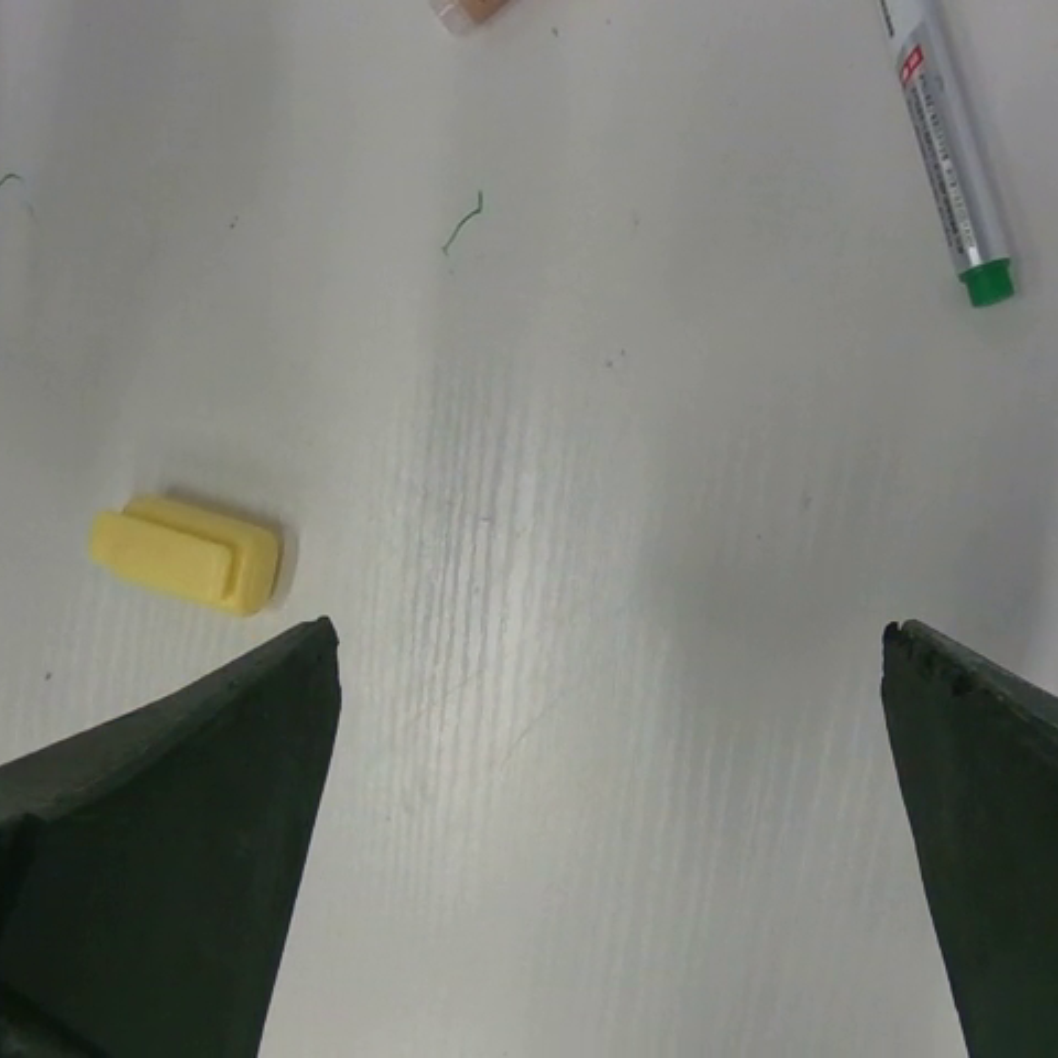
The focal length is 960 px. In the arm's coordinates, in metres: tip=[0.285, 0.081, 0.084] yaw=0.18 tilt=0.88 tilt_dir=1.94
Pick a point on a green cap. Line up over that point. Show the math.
Green cap: pixel (988, 281)
Spot straight below the gripper: (682, 595)
Gap right in the picture ≈ 0.066 m
Gap up in the picture ≈ 0.067 m
Picture right, in the arm's axes = (cos(yaw), sin(yaw)) = (cos(0.18), sin(0.18)) = (0.984, 0.179)
Picture up, in the arm's axes = (-sin(yaw), cos(yaw)) = (-0.179, 0.984)
Move = gap right * picture right + gap up * picture up = 0.066 * (0.984, 0.179) + 0.067 * (-0.179, 0.984) = (0.053, 0.078) m
Target = tip + move = (0.285, 0.081) + (0.053, 0.078) = (0.338, 0.159) m
Length of the move = sqrt(0.053^2 + 0.078^2) = 0.094 m
Lined up to begin with (within 0.02 m)? 0.094 >= 0.02, so no
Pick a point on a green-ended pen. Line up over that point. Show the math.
Green-ended pen: pixel (935, 71)
Spot straight below the gripper: (682, 595)
Gap right in the picture ≈ 0.056 m
Gap up in the picture ≈ 0.112 m
Picture right, in the arm's axes = (cos(yaw), sin(yaw)) = (cos(0.18), sin(0.18)) = (0.984, 0.179)
Picture up, in the arm's axes = (-sin(yaw), cos(yaw)) = (-0.179, 0.984)
Move = gap right * picture right + gap up * picture up = 0.056 * (0.984, 0.179) + 0.112 * (-0.179, 0.984) = (0.035, 0.120) m
Target = tip + move = (0.285, 0.081) + (0.035, 0.120) = (0.320, 0.201) m
Length of the move = sqrt(0.035^2 + 0.120^2) = 0.125 m
Lined up to begin with (within 0.02 m)? 0.125 >= 0.02, so no
